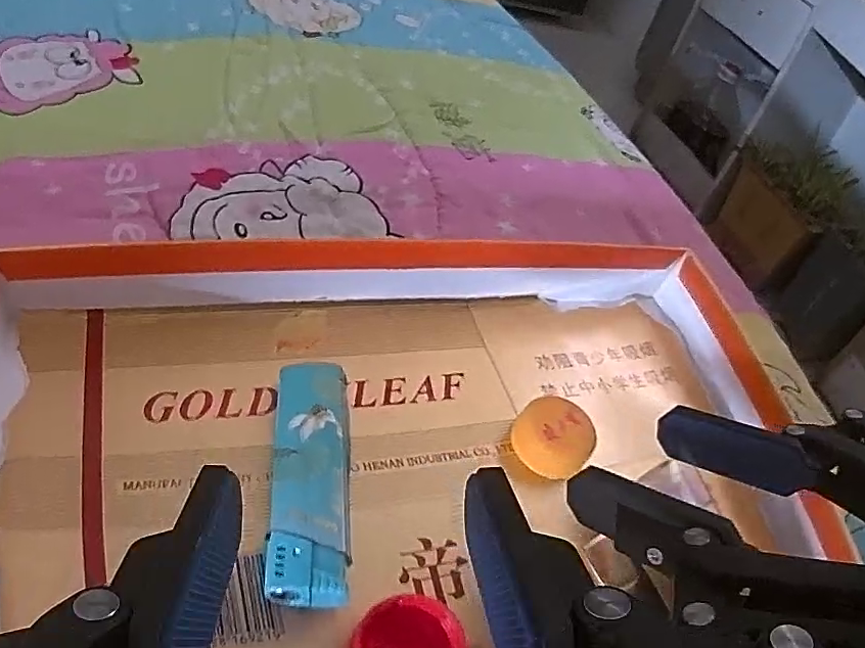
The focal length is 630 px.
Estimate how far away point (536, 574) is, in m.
0.08
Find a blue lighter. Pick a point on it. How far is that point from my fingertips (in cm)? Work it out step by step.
Where the fingertips would meet: pixel (356, 483), depth ≈ 13.1 cm
Blue lighter: pixel (309, 535), depth ≈ 16.1 cm
Ahead = object depth - fingertip depth = 16.1 - 13.1 = 3.0 cm
Right of the fingertips ≈ -1.2 cm
Down from the fingertips ≈ 2.3 cm
Distance = sqrt(ahead^2 + right^2 + down^2) = sqrt(3.0^2 + (-1.2)^2 + 2.3^2) = 4.0 cm
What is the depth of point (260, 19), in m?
0.41
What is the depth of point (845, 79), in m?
1.04
